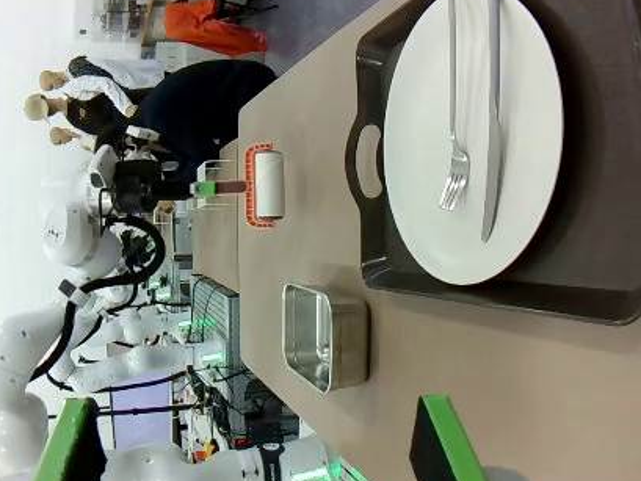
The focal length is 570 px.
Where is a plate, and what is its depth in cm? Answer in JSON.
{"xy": [442, 238], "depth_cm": 50.8}
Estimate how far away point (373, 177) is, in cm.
67.4
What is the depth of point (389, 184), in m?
0.58
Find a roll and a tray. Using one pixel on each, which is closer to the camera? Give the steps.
Roll: pixel (268, 163), depth ~ 87.2 cm
Tray: pixel (588, 267), depth ~ 35.8 cm
Depths: 35.8 < 87.2
Closer: tray
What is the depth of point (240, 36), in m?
3.98
